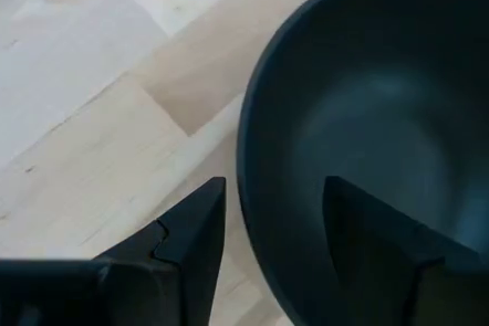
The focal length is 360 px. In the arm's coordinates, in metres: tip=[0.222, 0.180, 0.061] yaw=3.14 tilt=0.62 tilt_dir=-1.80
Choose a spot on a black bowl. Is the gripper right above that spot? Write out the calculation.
Black bowl: pixel (422, 92)
Where the gripper would land: (261, 198)
Error right in the image ≈ 0.083 m
Error up in the image ≈ 0.052 m
Image right, in the arm's axes = (cos(yaw), sin(yaw)) = (cos(3.14), sin(3.14)) = (-1.000, 0.002)
Image up, in the arm's axes = (-sin(yaw), cos(yaw)) = (-0.002, -1.000)
Move = error right * image right + error up * image up = 0.083 * (-1.000, 0.002) + 0.052 * (-0.002, -1.000) = (-0.083, -0.052) m
Target = tip + move = (0.222, 0.180) + (-0.083, -0.052) = (0.139, 0.128) m
Distance to move = sqrt((-0.083)^2 + (-0.052)^2) = 0.098 m
Lined up (within 0.02 m)? 0.098 >= 0.02, so no
